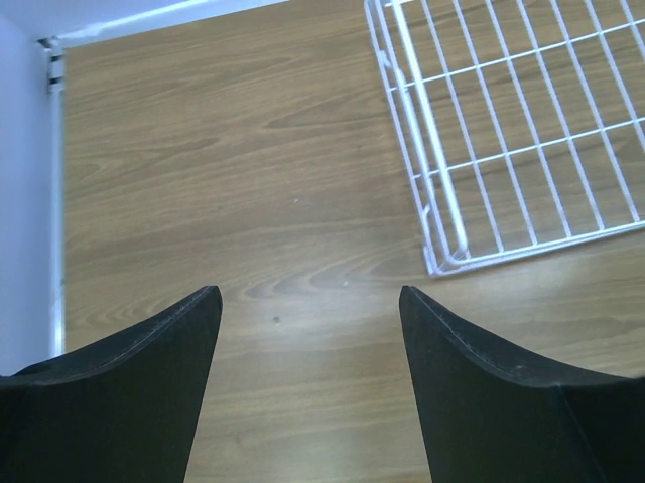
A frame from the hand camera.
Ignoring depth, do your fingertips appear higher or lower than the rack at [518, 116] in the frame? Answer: In the frame, the fingertips appear lower than the rack at [518, 116].
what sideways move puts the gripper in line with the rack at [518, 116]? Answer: My estimate is 0.193m right.
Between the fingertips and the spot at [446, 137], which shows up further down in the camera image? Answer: The fingertips are further down in the camera image.
